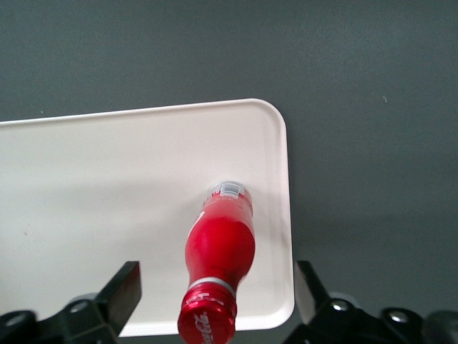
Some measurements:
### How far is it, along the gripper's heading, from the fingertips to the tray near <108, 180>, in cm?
For the fingertips to be even with the tray near <108, 180>, the arm must advance 15.4 cm.

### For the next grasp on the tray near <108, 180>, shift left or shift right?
To bring the tool in line with the tray near <108, 180>, nudge it left.

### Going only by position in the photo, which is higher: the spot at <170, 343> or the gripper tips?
The gripper tips are higher in the photo.

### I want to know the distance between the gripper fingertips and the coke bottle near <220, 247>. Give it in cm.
The Euclidean distance from the gripper fingertips to the coke bottle near <220, 247> is 1.3 cm.

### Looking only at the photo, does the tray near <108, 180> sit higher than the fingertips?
Yes.

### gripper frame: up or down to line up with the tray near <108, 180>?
For pointing at the tray near <108, 180>, the required vertical shift in the gripper's frame is up.

